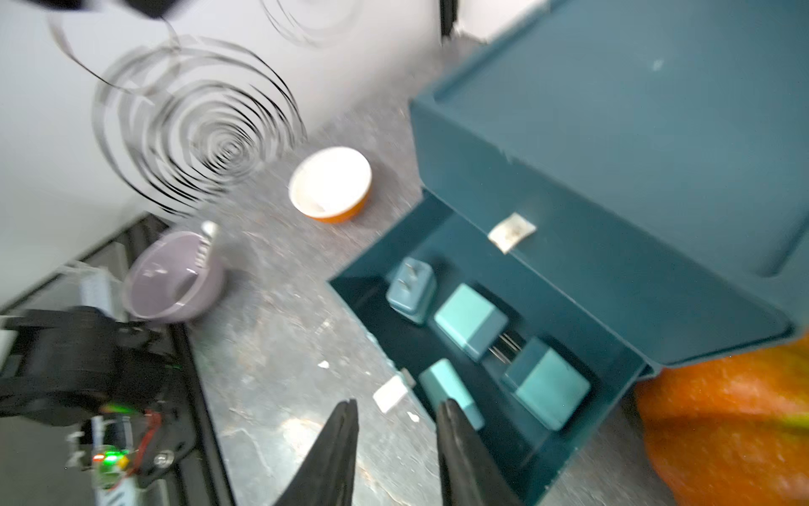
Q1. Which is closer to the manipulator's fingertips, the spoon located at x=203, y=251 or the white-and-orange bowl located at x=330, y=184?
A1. spoon

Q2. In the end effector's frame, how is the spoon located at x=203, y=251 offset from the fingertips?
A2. left: 8.8 inches, down: 2.2 inches, forward: 8.8 inches

